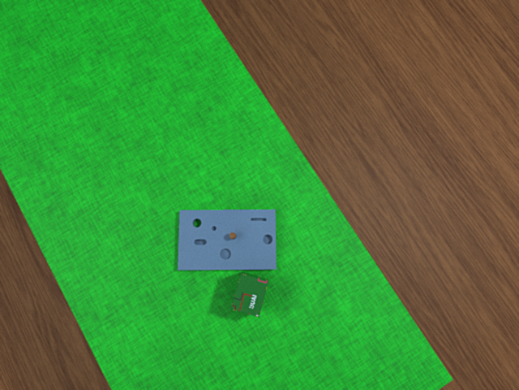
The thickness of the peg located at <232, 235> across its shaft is 12 millimetres.
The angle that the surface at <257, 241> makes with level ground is 0°.
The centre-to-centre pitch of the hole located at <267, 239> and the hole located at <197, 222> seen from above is 141 millimetres.
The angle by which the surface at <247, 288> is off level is 0°.
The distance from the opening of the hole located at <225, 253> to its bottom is 7 millimetres.
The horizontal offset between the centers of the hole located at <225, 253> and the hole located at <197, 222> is 82 millimetres.
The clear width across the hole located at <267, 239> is 19 millimetres.
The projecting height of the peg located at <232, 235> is 16 millimetres.
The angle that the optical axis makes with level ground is 80°.
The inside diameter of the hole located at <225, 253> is 21 millimetres.
